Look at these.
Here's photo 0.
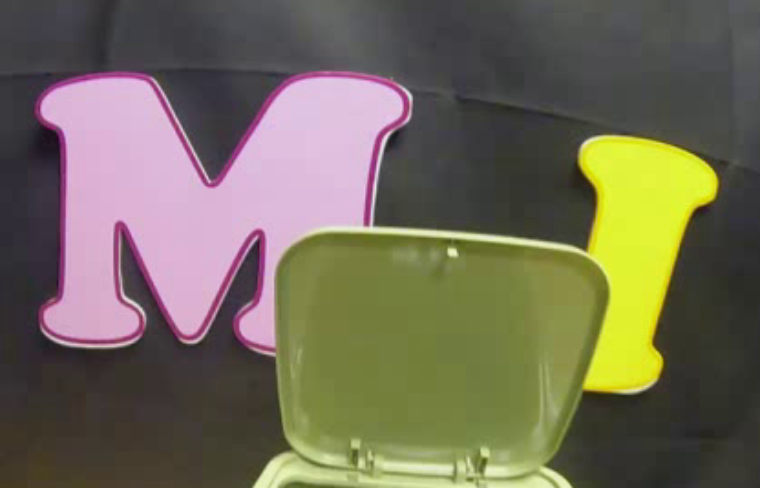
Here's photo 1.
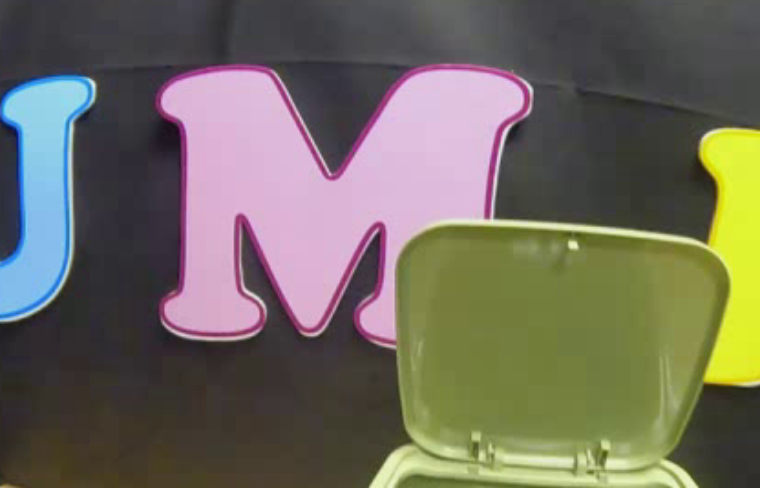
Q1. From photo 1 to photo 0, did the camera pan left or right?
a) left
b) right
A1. b

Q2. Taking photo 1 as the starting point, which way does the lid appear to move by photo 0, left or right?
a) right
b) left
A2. b

